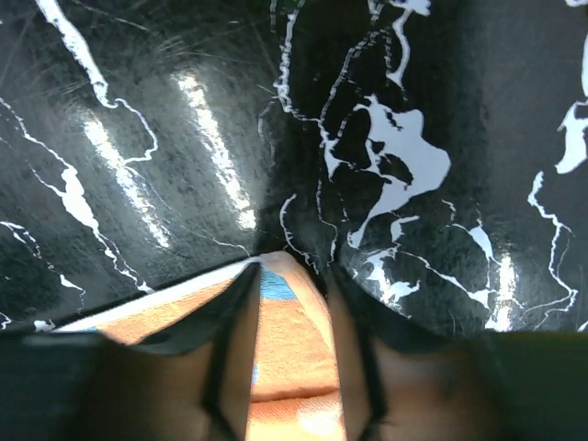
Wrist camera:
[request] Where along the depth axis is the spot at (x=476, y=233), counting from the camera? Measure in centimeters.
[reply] 13.3 cm
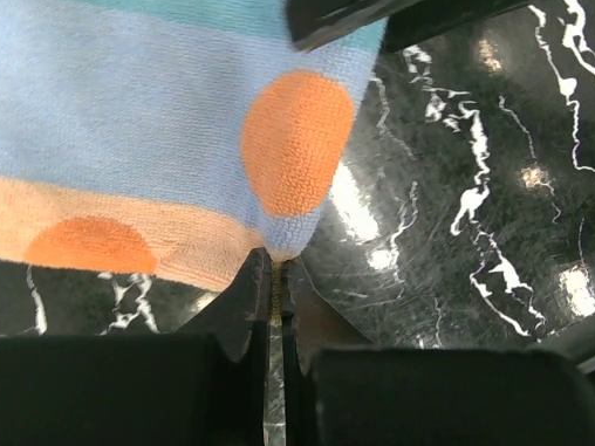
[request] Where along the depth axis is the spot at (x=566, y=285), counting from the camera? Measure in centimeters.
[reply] 20.5 cm
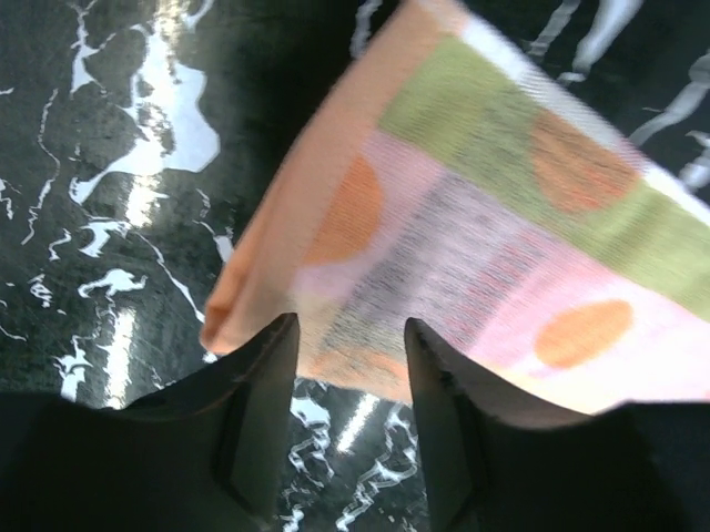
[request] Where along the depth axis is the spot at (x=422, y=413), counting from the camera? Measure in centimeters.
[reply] 12.3 cm
